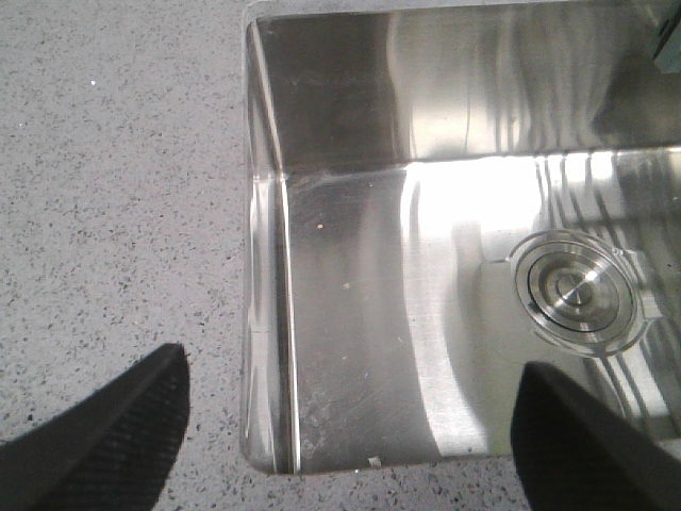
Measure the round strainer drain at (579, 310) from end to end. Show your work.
Real size ≈ 12.8 cm
Edge pixels: (566, 231), (587, 355)
Apparent size = √((587 - 566)² + (355 - 231)²) = 126 px
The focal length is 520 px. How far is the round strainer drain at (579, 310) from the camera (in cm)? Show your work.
Distance = focal length × real size / apparent size = 520 × 12.8 / 126 = 52.8 cm
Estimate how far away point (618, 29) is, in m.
0.455
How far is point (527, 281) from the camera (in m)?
0.509
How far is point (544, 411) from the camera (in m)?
0.099
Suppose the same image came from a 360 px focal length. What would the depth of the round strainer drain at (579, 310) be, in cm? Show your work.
Distance = focal length × real size / apparent size = 360 × 12.8 / 126 = 36.6 cm
